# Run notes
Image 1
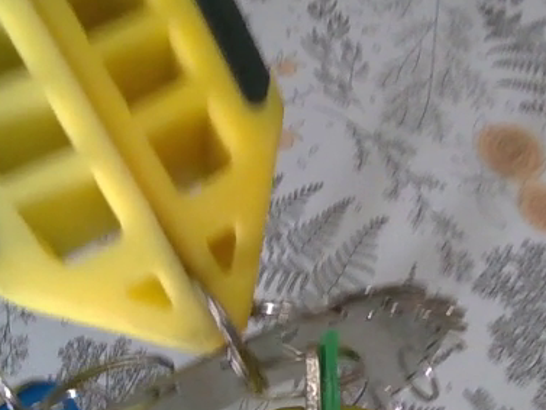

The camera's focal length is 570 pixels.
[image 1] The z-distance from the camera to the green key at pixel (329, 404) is 0.076 m.
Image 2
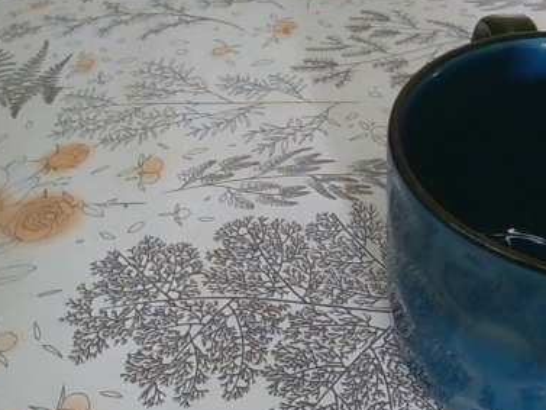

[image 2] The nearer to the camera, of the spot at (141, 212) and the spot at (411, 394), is the spot at (411, 394).
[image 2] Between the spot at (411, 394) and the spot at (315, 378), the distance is 0.032 m.
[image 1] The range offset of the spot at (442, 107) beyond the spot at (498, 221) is 0.046 m.
